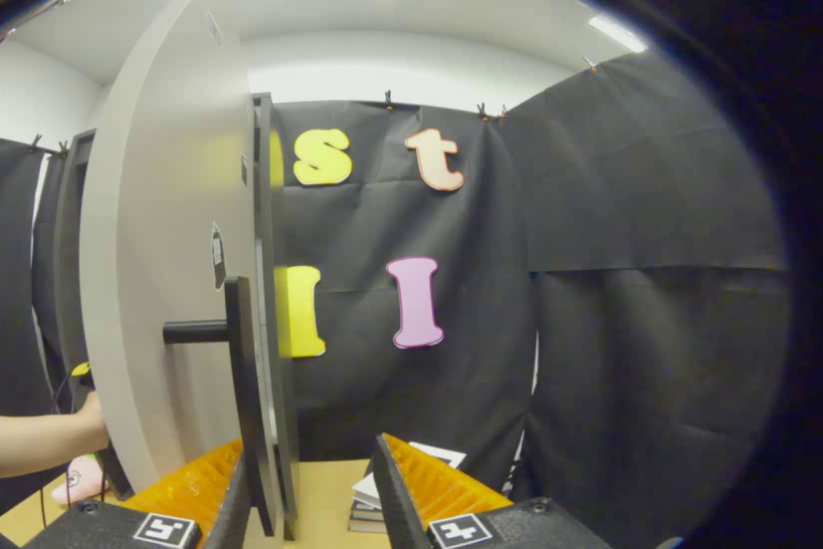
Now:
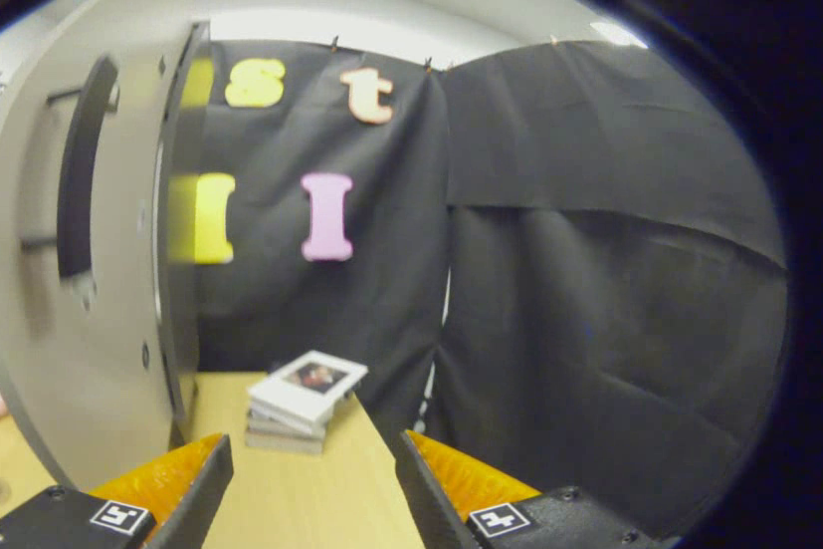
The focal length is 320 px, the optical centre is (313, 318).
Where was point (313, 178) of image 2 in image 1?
[399, 263]
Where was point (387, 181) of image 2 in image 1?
[469, 254]
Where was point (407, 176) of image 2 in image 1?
[487, 247]
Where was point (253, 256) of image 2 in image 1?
[345, 348]
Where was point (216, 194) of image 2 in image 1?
[303, 287]
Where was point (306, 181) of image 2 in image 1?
[391, 267]
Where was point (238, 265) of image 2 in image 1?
[331, 358]
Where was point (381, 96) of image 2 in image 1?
[449, 158]
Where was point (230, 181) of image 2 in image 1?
[315, 272]
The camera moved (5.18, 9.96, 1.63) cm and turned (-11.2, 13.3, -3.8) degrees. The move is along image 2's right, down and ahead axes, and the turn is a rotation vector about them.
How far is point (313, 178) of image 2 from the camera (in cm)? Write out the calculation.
In image 1: (399, 263)
Lens distortion: too large to triangulate
Depth by eye ≈ 78.1 cm
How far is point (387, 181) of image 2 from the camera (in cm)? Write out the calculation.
In image 1: (469, 254)
Lens distortion: too large to triangulate
Depth by eye ≈ 80.9 cm
